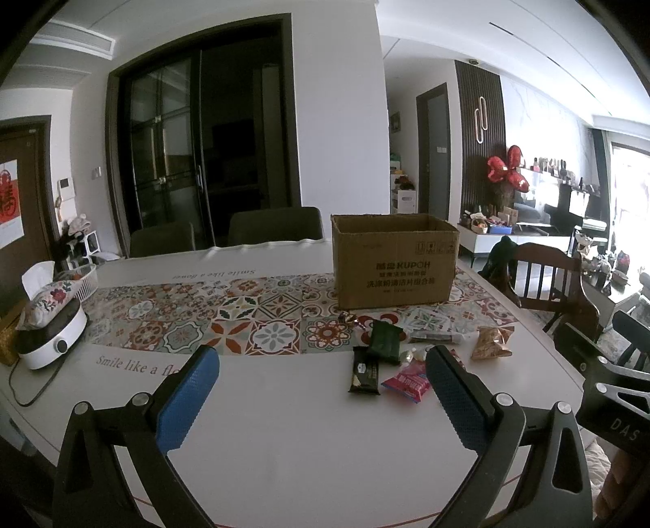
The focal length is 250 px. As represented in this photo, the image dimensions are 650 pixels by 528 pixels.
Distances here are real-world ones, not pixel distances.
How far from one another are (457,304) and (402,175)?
3791mm

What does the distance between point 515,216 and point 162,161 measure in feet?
11.276

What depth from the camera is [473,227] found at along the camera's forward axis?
2.112 m

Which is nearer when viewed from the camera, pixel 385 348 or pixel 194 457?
pixel 194 457

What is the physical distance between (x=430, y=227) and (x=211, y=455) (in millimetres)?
581

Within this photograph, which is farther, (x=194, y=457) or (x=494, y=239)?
(x=494, y=239)

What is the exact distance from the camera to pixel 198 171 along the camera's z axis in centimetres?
151.2

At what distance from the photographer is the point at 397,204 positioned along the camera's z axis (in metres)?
3.565

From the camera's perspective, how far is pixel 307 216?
92.7cm

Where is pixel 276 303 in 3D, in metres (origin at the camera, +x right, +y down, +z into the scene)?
(-0.094, 0.056, 0.505)

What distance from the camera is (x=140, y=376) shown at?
304 mm

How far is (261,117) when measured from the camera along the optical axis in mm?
1475

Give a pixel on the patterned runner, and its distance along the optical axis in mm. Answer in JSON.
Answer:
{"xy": [243, 320], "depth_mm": 455}

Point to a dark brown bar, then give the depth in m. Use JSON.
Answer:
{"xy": [364, 370], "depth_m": 0.317}

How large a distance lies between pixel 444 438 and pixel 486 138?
9.785 feet

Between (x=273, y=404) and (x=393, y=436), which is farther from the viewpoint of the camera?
(x=273, y=404)

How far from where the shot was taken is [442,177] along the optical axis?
2767 millimetres

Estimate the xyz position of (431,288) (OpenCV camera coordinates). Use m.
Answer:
(0.210, 0.024, 0.448)

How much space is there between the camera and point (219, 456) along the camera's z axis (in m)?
0.206
